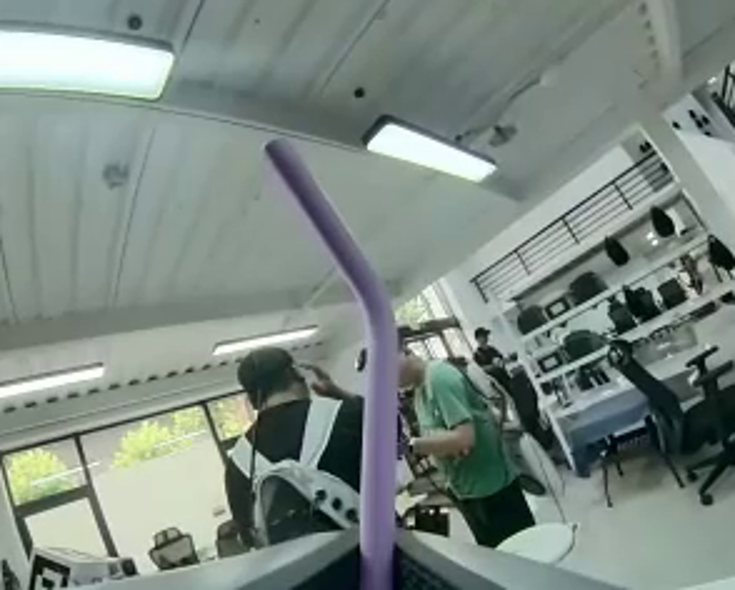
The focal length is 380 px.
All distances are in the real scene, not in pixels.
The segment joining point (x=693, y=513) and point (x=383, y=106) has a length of 10 feet.
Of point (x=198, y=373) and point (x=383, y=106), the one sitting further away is point (x=198, y=373).
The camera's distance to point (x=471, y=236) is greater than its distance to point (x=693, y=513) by 9 feet.
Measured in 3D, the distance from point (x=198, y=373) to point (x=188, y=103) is 13 feet.
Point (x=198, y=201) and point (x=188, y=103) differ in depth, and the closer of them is point (x=188, y=103).
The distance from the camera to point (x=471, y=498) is 5 feet.
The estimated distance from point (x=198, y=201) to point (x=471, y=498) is 7 feet.
